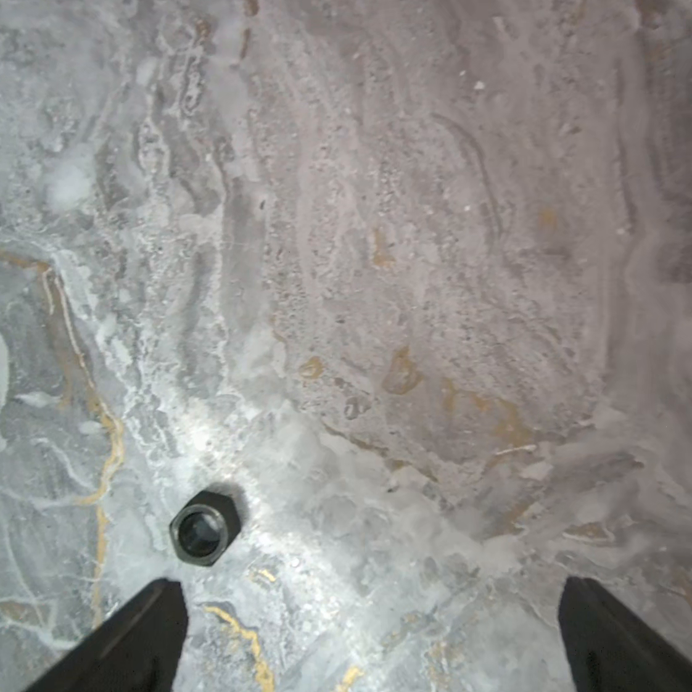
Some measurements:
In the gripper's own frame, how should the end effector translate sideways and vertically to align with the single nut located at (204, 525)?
Left 6.1 centimetres; down 2.4 centimetres

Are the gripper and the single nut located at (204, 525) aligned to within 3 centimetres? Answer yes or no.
No

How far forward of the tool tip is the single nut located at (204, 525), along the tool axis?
4.3 centimetres

